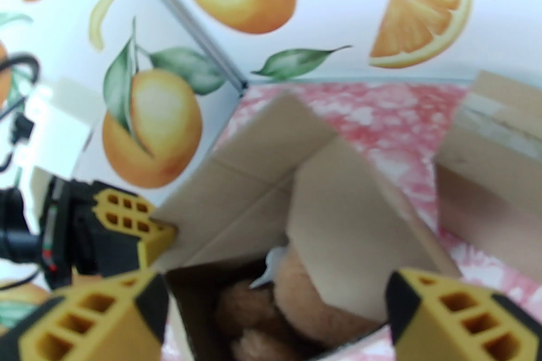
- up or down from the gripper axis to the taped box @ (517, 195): down
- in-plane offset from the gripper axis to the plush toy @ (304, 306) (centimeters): right 1.9, then down 12.6
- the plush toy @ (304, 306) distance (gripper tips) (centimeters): 14.7
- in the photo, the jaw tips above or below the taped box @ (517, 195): below
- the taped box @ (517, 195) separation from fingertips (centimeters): 21.4
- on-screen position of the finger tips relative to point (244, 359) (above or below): above
